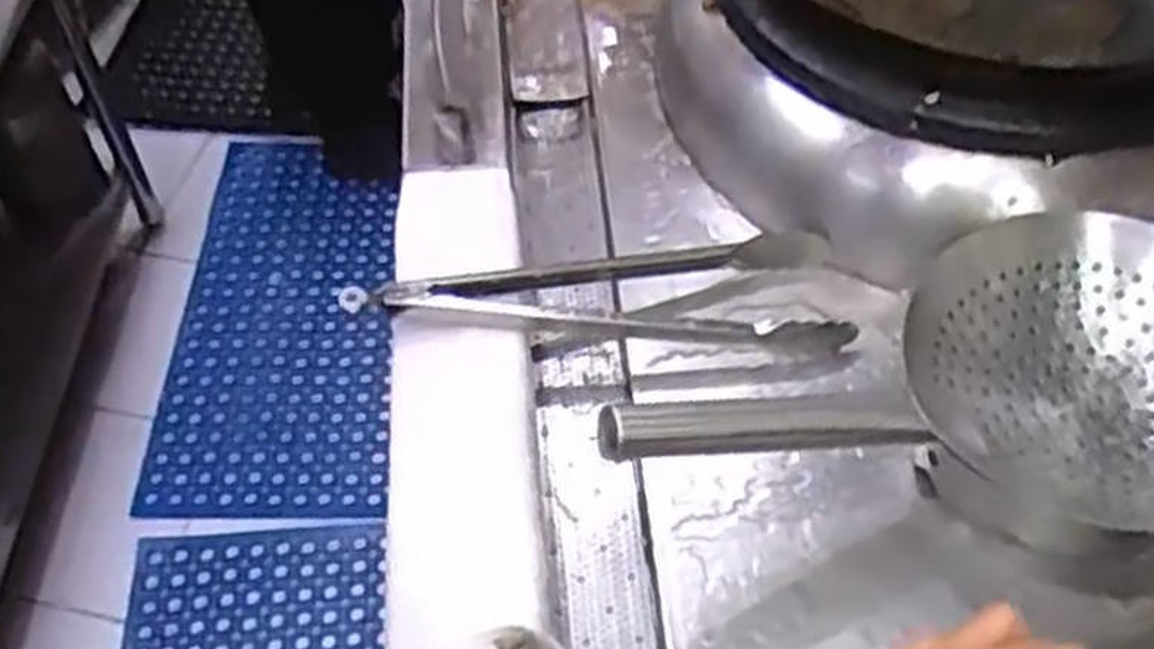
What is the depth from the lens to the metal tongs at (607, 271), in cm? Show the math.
Edge pixels: (338, 300), (855, 332)
Real span across the line of sight: about 36.8 cm
Span in the image = sqrt((855 - 338)^2 + (332 - 300)^2) = 518 px
Focal length: about 1170 px
Depth = focal length * real span / span in the image = 1170 * 36.8 / 518 = 83.1 cm
